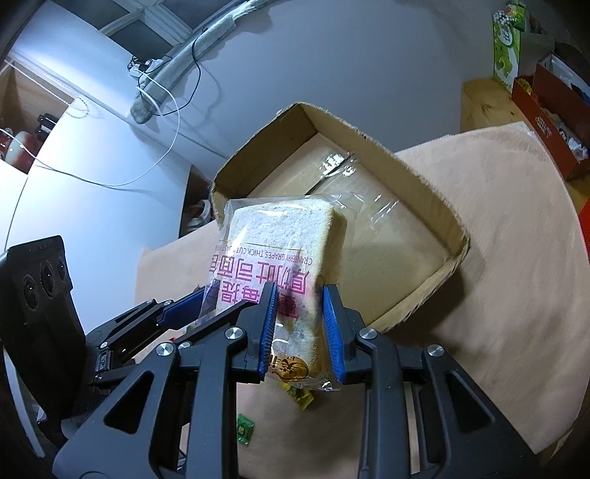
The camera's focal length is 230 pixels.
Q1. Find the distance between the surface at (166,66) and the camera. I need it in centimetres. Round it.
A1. 40

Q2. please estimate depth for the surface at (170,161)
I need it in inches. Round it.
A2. 26

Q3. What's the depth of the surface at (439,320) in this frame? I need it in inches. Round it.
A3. 6

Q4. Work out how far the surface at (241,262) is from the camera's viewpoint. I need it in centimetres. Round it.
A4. 14

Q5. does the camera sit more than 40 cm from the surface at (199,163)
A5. Yes

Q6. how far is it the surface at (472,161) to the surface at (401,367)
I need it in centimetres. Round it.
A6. 23

